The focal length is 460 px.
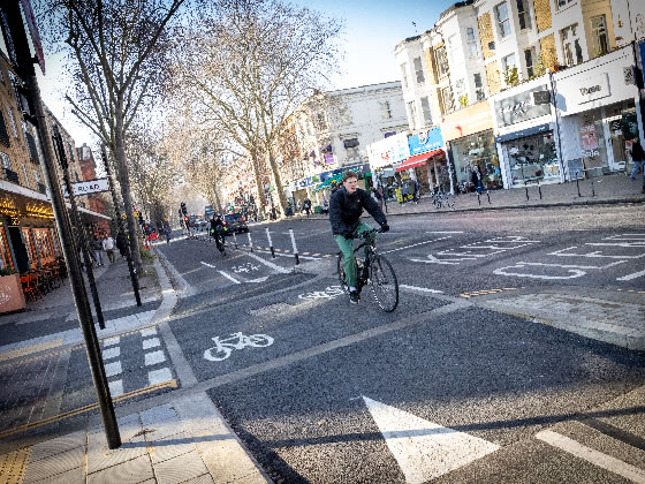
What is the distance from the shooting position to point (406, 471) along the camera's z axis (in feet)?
9.38

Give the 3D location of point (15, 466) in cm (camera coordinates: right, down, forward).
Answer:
(-241, 176, 355)

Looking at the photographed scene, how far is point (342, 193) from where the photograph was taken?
6.64 m

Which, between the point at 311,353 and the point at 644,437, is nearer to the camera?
the point at 644,437

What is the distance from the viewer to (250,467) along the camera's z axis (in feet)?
9.86

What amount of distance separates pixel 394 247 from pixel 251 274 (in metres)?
4.21

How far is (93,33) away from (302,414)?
57.9ft

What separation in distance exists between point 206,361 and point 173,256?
2331cm

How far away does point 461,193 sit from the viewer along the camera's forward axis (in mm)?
34285

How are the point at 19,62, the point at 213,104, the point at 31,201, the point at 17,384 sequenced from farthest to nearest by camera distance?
1. the point at 213,104
2. the point at 31,201
3. the point at 17,384
4. the point at 19,62

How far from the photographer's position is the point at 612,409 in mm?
3204

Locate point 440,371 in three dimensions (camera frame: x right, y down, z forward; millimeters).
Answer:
(1070, 1178, 4251)

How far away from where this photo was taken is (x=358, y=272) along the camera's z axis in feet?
23.0

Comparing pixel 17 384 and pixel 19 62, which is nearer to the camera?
pixel 19 62

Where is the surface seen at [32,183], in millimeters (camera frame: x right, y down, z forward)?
(-17996, -3612, 28164)

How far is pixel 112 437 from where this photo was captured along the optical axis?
3.52m

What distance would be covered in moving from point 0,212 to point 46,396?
1735 centimetres

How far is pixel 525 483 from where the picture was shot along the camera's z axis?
8.50ft

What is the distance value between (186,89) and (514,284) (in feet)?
123

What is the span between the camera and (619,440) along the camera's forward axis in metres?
2.84

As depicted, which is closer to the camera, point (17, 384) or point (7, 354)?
point (17, 384)

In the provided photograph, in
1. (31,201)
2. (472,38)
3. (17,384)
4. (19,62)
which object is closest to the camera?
(19,62)

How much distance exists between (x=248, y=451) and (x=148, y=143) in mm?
44398
